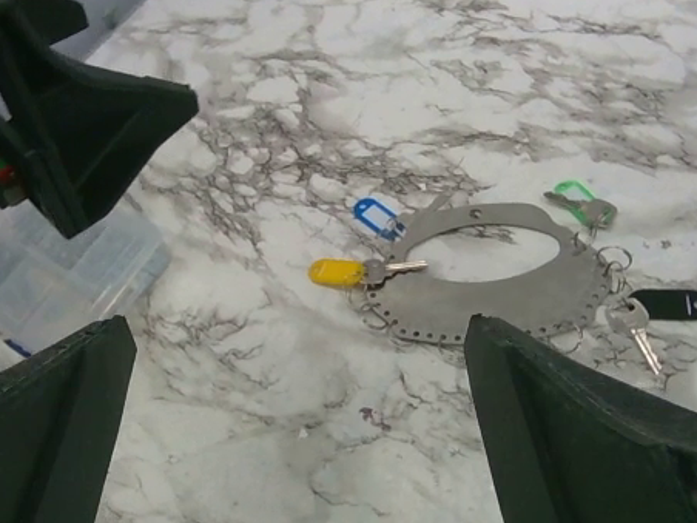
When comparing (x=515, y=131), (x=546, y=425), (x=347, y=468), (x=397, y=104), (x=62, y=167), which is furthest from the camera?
(x=397, y=104)

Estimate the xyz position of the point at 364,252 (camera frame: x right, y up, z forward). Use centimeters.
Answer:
(1.2, 0.7, 48.2)

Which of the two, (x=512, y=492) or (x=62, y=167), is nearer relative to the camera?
(x=512, y=492)

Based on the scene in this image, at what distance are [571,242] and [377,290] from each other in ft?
0.483

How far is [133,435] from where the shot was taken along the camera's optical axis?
43.7 centimetres

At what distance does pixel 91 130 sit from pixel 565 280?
1.104 feet

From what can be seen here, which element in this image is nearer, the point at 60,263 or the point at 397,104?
the point at 60,263

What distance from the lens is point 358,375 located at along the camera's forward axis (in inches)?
16.91

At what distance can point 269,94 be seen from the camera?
603mm

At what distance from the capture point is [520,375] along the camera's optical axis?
114 mm

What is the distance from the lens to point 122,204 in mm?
560

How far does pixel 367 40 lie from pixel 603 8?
22.6 cm

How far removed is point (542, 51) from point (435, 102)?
0.362ft

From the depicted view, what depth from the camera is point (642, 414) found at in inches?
3.39

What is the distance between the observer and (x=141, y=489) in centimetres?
41.5

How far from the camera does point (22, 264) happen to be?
50.2 cm

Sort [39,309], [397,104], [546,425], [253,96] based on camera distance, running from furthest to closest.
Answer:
1. [253,96]
2. [397,104]
3. [39,309]
4. [546,425]

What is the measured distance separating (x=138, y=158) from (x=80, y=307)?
0.255m

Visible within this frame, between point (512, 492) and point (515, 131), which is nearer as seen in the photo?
point (512, 492)

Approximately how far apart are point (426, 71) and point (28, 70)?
44.5cm

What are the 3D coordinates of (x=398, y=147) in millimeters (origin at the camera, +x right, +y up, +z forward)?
(44, 100, 534)

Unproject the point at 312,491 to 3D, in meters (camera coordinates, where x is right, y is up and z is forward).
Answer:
(-0.024, -0.150, 0.393)

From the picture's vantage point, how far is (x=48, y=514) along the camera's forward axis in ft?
0.339
